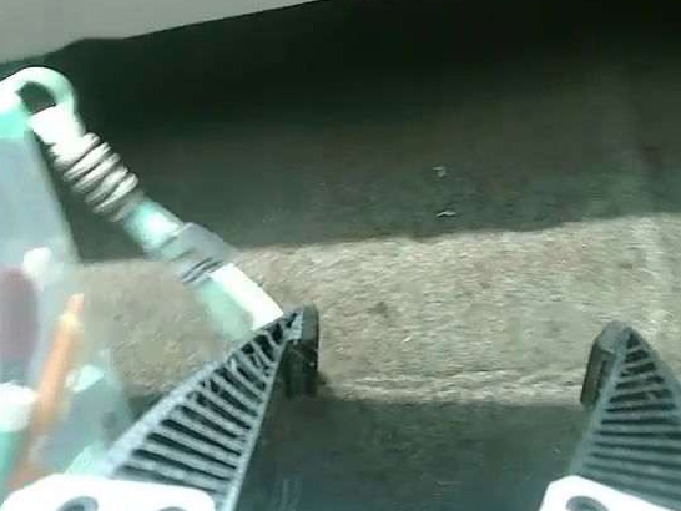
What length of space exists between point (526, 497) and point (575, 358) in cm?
7.8

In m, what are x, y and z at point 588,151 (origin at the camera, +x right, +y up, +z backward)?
(0.154, 0.065, -0.352)

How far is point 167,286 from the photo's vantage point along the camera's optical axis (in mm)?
420

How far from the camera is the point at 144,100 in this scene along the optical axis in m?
0.483

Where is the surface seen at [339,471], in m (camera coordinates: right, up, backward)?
(0.000, -0.126, -0.336)

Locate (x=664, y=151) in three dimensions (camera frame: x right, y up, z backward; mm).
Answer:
(193, 62, -338)

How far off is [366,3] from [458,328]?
0.874 ft

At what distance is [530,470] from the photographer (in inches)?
12.06

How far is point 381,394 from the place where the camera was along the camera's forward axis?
0.343 m

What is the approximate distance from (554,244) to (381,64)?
186 millimetres

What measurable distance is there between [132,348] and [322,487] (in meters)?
0.175

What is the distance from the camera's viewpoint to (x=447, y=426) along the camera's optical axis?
1.069ft

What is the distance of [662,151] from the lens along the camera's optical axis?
0.338 m

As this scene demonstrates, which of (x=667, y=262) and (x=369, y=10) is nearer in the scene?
(x=667, y=262)

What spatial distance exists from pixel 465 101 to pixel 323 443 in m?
0.243

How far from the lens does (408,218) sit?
374mm

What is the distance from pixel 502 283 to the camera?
1.123 ft

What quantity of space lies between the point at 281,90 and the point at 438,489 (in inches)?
11.95

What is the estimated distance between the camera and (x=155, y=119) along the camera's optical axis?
0.473 meters

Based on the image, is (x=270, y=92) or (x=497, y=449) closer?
(x=497, y=449)
